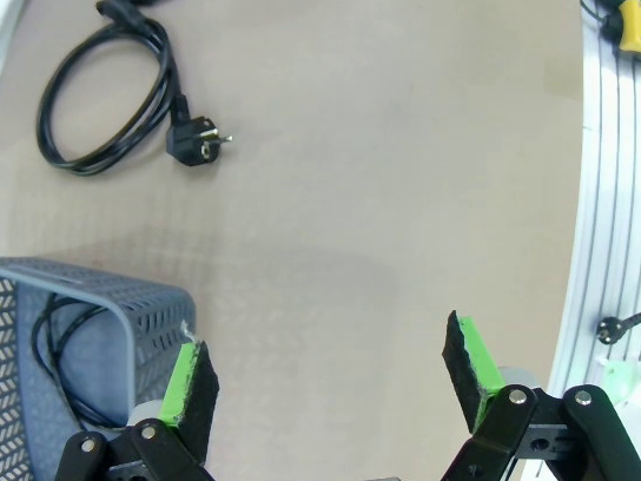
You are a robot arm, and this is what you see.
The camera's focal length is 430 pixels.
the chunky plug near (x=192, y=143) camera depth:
0.311 m.
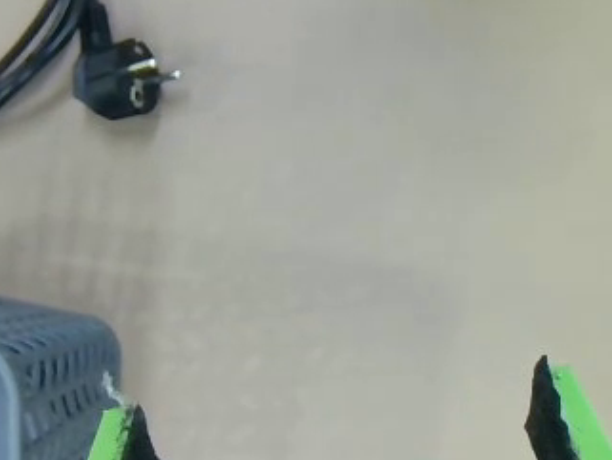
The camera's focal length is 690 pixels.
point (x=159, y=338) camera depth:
0.342 m.
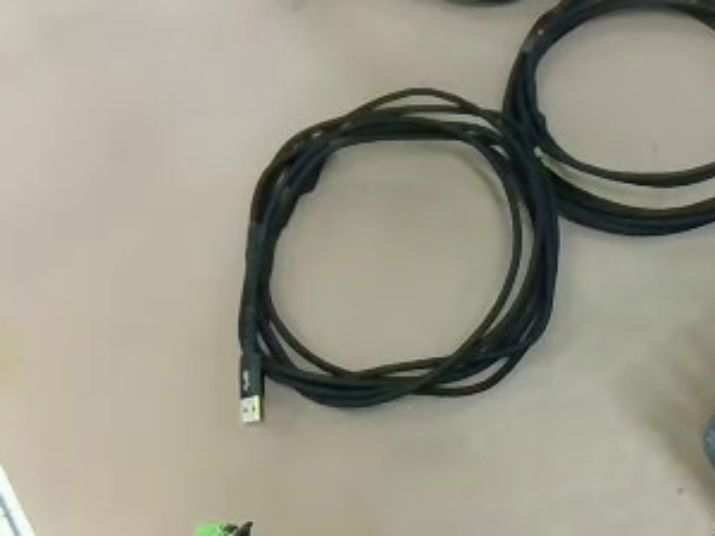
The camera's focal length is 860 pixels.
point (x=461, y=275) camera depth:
0.436 m.
